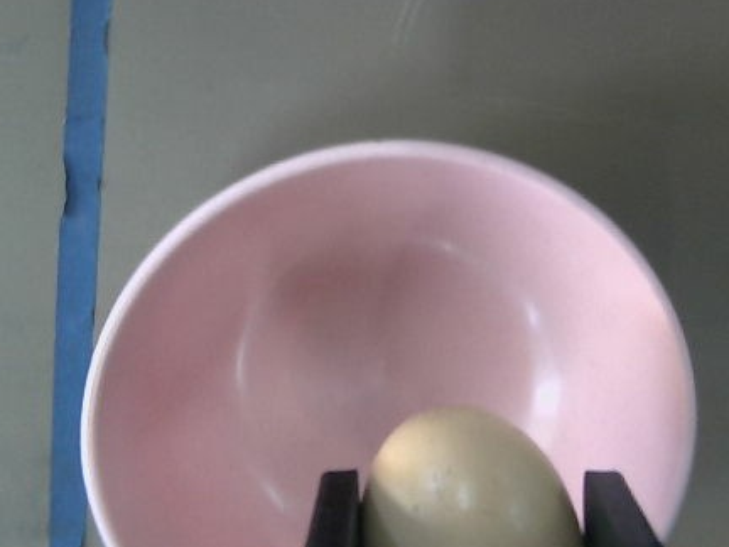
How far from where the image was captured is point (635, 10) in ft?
0.635

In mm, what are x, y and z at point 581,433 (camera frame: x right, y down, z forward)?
(55, 41, 198)

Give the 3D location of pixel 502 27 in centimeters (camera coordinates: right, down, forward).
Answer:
(3.5, -6.2, 19.3)

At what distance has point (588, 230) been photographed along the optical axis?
0.172 metres

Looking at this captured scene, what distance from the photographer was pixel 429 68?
195mm

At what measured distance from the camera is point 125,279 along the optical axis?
203 mm

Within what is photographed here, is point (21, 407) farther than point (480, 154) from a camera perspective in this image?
Yes

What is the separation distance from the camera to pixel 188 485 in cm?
18.8

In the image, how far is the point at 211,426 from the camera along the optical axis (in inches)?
7.66

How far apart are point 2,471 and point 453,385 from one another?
0.395ft

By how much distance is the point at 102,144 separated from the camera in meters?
0.196

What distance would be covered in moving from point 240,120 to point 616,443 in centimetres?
12.2

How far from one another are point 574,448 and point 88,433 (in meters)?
0.117

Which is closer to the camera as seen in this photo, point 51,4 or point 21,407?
point 51,4

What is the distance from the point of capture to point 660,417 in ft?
0.580

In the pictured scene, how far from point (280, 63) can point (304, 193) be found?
0.033 meters

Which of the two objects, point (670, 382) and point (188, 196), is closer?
point (670, 382)

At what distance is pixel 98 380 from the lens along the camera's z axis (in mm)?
159

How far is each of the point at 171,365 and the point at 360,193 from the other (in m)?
0.060

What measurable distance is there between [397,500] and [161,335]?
64 mm

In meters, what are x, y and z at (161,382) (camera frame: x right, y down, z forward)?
(-0.045, 0.024, 0.178)
